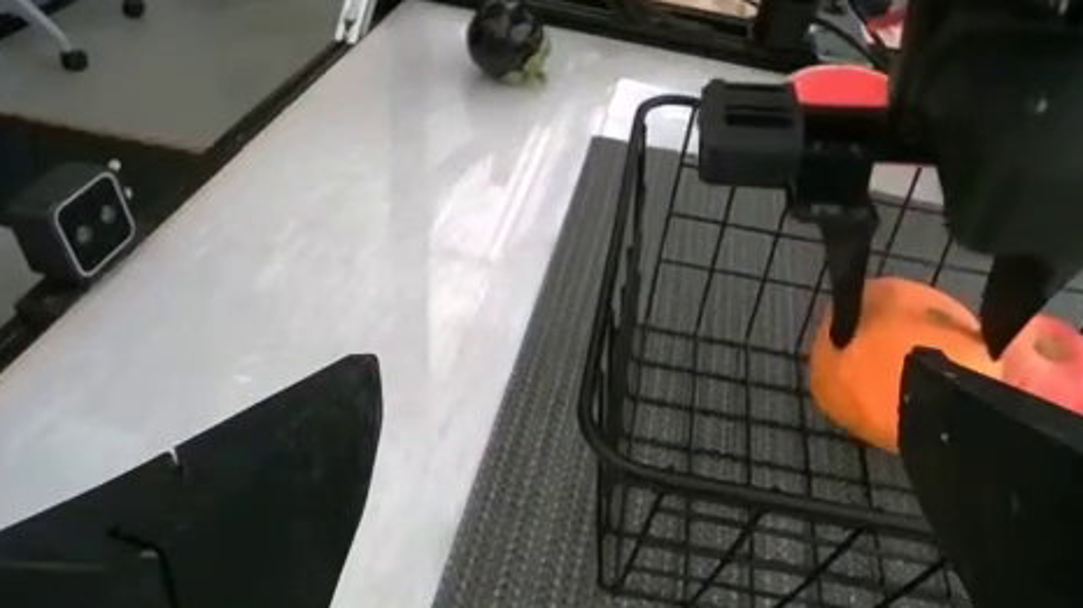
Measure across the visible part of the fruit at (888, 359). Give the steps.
Actual span ≈ 7.0 cm
Endpoints: (822, 408), (963, 305)
Apparent span = √((963 − 822)² + (408 − 305)²) = 175 px
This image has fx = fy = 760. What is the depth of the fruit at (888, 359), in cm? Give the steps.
Depth = focal length × actual span / apparent span = 760 × 7.0 / 175 = 30.4 cm
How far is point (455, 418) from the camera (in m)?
0.36
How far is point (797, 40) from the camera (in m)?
0.70
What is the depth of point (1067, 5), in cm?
20.1
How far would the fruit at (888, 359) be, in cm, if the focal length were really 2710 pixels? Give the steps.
Depth = focal length × actual span / apparent span = 2710 × 7.0 / 175 = 108.4 cm
